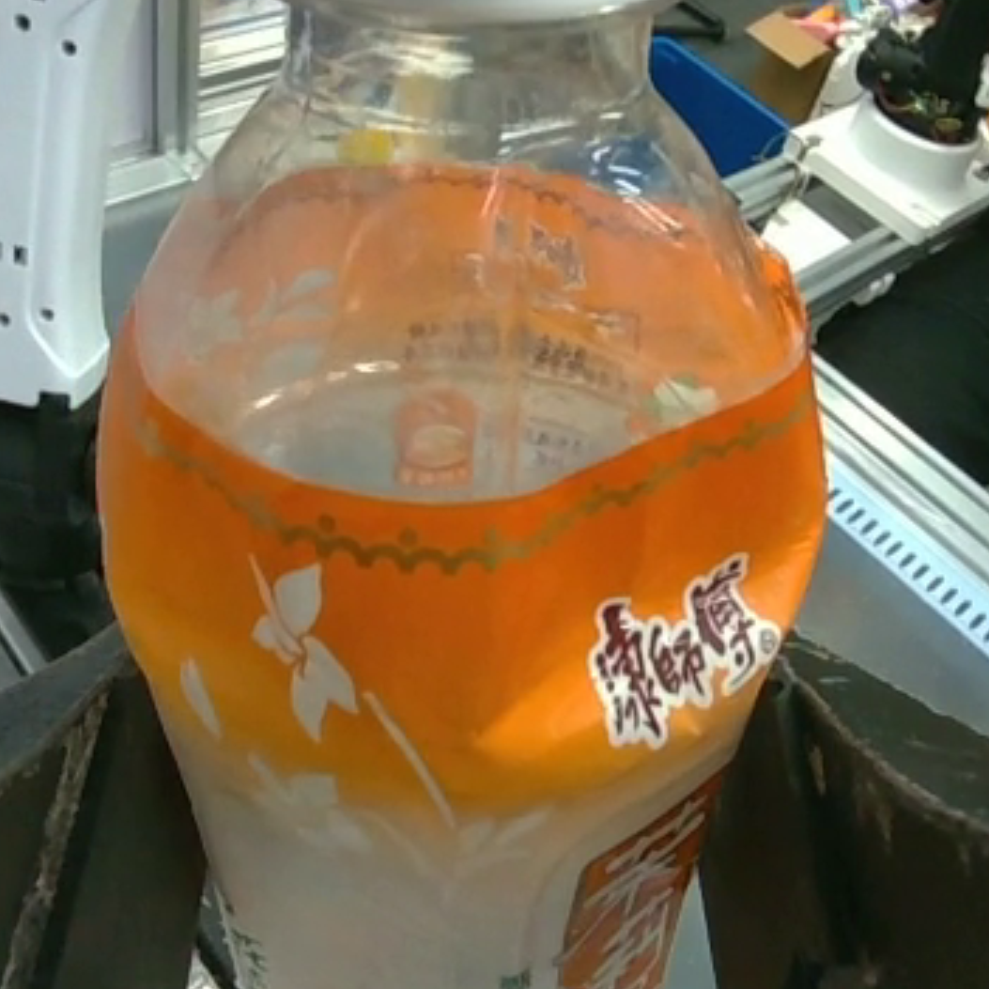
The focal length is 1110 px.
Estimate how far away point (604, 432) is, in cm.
8.6
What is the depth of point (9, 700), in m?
0.12
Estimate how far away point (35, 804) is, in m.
0.10
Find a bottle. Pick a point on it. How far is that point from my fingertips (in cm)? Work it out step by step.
Where the fingertips would meet: pixel (455, 564), depth ≈ 14.9 cm
Bottle: pixel (452, 595), depth ≈ 8.4 cm
Forward = object depth - fingertip depth = 8.4 - 14.9 = -6.5 cm
Right of the fingertips ≈ 0.0 cm
Down from the fingertips ≈ -0.6 cm
Total distance = sqrt(forward^2 + right^2 + down^2) = sqrt((-6.5)^2 + 0.0^2 + (-0.6)^2) = 6.5 cm
